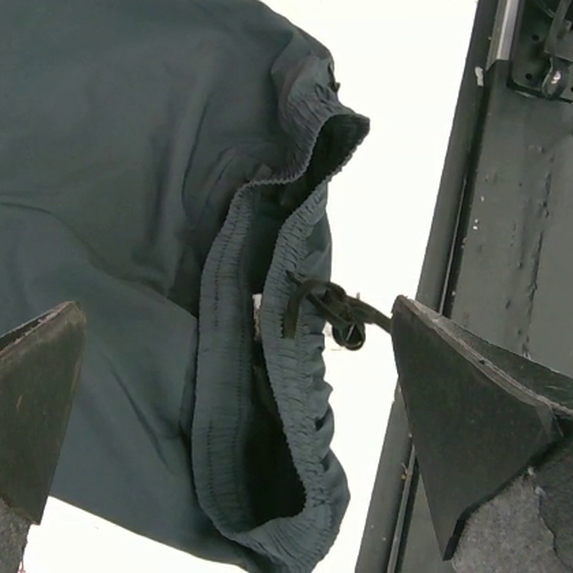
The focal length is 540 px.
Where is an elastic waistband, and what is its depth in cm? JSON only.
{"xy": [268, 328], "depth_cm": 36.0}
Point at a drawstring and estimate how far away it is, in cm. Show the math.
Location: (337, 314)
Endpoints: (334, 339), (344, 291)
Apparent size = sqrt((344 - 334)**2 + (339 - 291)**2) = 49 px
True size ~ 3.6 cm
Distance from the camera = focal length * true size / apparent size = 540 * 3.6 / 49 = 39.7 cm
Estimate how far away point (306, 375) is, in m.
0.36
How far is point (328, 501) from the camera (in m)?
0.31
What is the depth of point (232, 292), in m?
0.38
